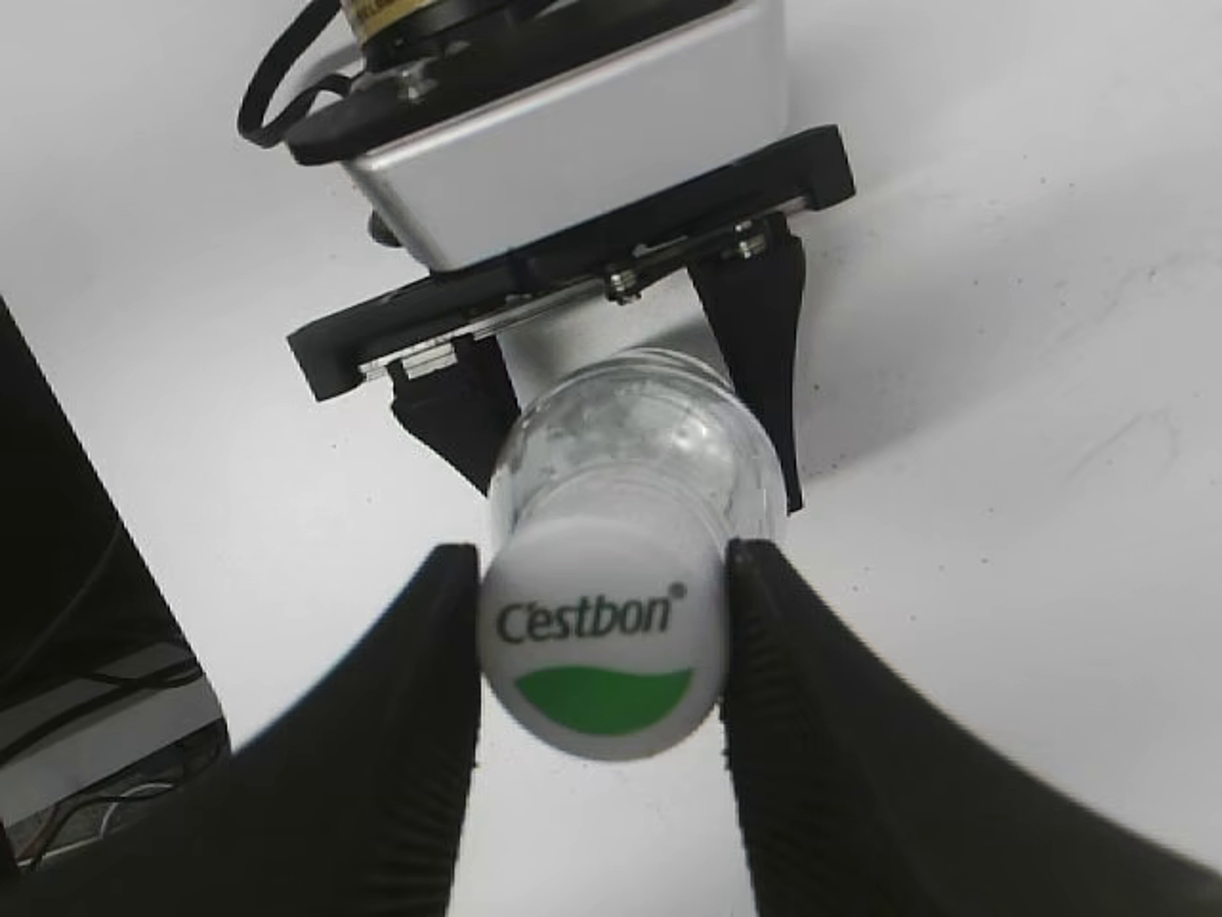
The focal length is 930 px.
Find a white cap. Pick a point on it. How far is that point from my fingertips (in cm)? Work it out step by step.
Where the fingertips would meet: at (606, 619), depth ≈ 12.1 cm
White cap: at (604, 635), depth ≈ 10.6 cm
Ahead = object depth − fingertip depth = 10.6 − 12.1 = -1.5 cm
Right of the fingertips ≈ 0.0 cm
Down from the fingertips ≈ -0.2 cm
Distance = √(ahead² + right² + down²) = √((-1.5)² + 0.0² + (-0.2)²) = 1.5 cm
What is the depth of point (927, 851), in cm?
6.1
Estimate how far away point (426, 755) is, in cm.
8.6
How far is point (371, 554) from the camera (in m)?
0.304
